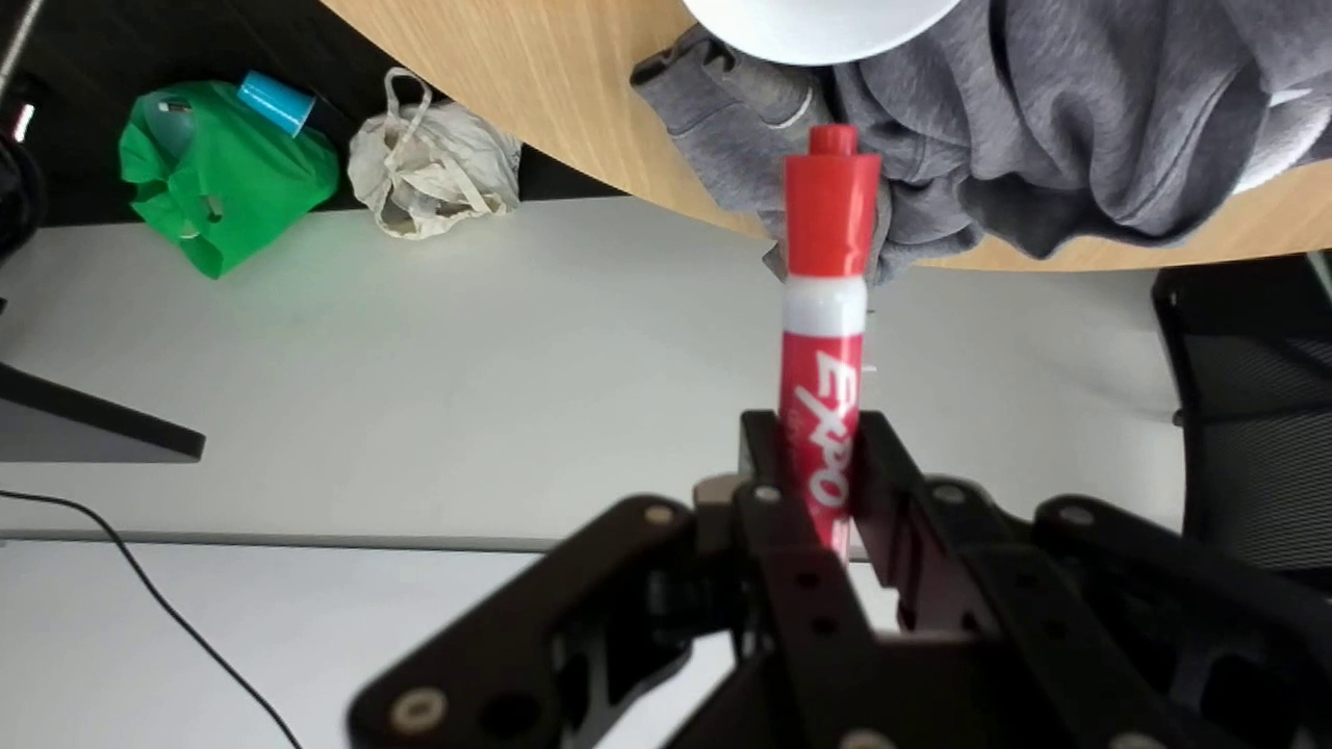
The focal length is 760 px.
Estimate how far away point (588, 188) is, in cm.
164.6
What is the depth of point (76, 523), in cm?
156.6
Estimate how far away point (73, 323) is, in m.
1.76
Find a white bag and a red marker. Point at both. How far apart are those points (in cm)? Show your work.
White bag: pixel (432, 164), depth ≈ 146.1 cm
Red marker: pixel (829, 175), depth ≈ 14.0 cm
Difference across the image ≈ 61.1 cm
Depth difference = 146.1 - 14.0 = 132.1 cm
Straight-line distance = √(difference across the image² + depth difference²) = √(61.1² + 132.1²) = 145.5 cm
